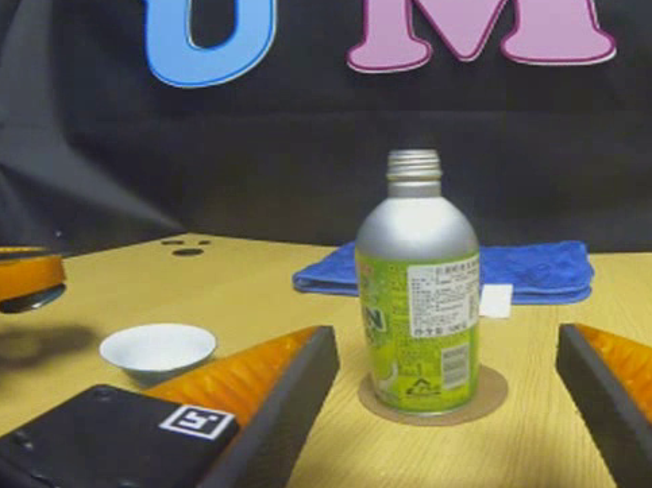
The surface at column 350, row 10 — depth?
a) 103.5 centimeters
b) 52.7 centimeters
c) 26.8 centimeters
b
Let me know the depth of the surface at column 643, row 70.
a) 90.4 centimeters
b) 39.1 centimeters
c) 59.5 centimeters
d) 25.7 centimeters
b
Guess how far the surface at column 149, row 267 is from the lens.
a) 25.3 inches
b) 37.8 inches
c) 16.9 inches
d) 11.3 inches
a
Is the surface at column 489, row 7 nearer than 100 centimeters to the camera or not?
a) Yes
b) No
a
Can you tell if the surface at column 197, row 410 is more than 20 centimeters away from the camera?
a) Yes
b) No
b
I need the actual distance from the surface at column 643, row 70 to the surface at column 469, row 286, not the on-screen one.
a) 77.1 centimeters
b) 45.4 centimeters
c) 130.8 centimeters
b
